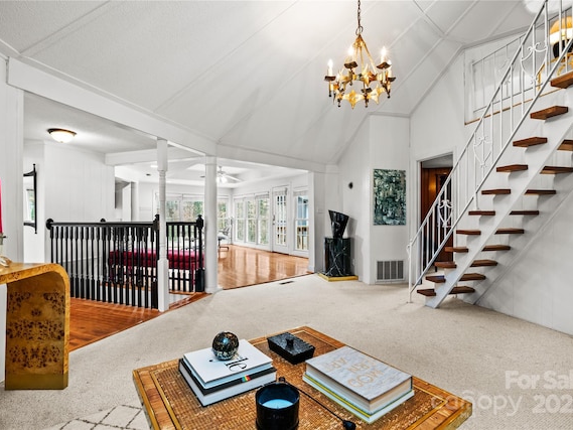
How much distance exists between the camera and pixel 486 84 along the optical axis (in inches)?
171

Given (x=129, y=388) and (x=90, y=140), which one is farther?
(x=90, y=140)

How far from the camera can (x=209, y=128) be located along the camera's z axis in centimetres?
428

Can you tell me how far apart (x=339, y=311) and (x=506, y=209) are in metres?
2.04

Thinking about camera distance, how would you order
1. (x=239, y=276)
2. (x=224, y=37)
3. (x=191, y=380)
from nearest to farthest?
(x=191, y=380) → (x=224, y=37) → (x=239, y=276)

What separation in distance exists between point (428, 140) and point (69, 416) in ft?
17.0

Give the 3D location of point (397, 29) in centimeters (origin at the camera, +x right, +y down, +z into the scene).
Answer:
(141, -236, 403)

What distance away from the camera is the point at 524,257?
3493 mm

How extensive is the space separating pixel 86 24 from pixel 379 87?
2.47 metres

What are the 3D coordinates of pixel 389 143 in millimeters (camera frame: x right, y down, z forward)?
(1677, -1166, 5173)

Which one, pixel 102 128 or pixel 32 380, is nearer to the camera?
pixel 32 380

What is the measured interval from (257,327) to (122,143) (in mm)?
3738

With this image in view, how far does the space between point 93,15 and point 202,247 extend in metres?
3.14

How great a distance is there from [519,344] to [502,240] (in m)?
1.39

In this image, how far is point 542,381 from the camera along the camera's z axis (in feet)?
7.20

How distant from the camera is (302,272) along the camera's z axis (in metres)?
6.30

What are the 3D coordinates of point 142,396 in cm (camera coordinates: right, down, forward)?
(-51, 64, 112)

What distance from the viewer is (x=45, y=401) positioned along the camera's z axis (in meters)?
1.96

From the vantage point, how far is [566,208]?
310 centimetres

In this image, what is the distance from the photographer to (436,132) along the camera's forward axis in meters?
4.81

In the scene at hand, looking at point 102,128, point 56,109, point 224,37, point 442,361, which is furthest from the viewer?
point 102,128

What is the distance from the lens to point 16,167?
2.32m

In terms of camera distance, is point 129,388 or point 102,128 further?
point 102,128
